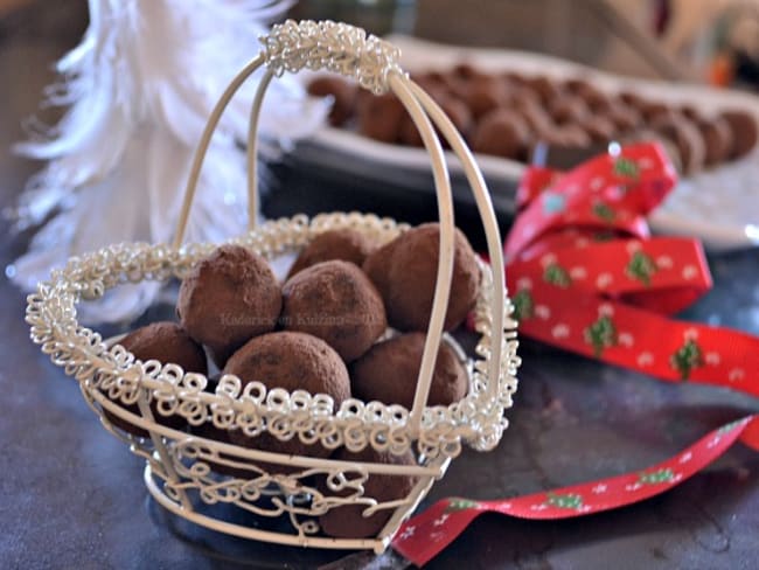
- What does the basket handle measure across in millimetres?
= 70
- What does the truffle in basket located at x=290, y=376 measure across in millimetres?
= 30
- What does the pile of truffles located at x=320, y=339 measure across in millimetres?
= 81
